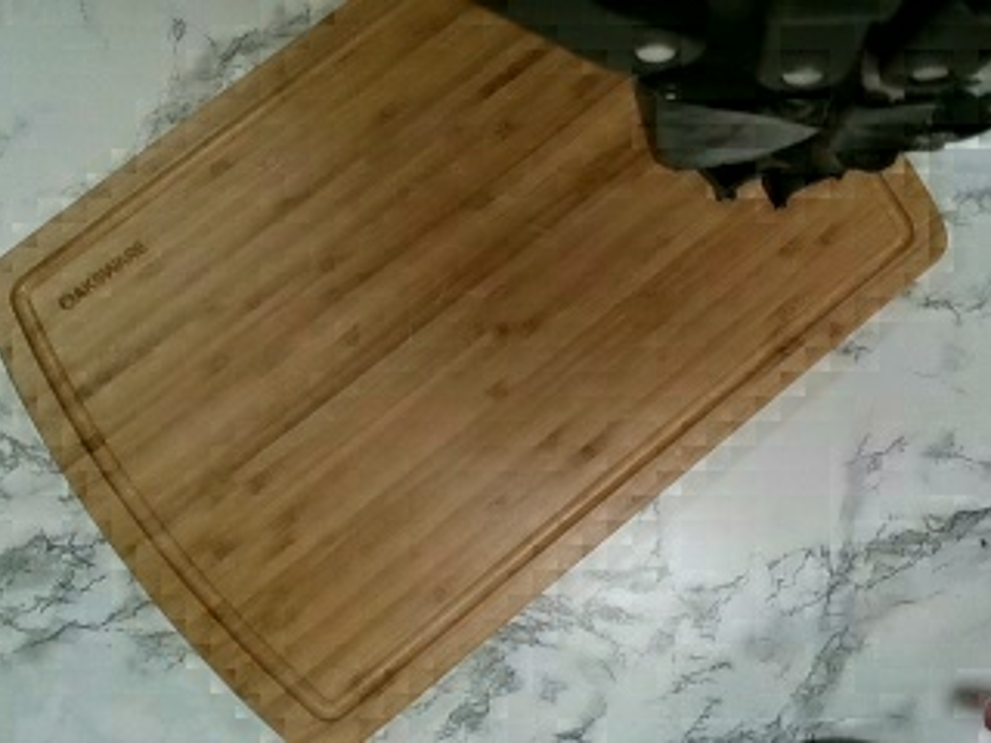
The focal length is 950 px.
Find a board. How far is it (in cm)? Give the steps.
Position in the image: (422, 385)
Opposite edges: (267, 66), (635, 508)
Apparent size = sqrt((635 - 267)**2 + (508 - 66)**2) = 575 px
True size ~ 29.1 cm
Distance from the camera = focal length * true size / apparent size = 950 * 29.1 / 575 = 48.1 cm
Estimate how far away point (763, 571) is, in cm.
46.7
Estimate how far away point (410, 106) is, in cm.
48.6
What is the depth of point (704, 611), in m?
0.46
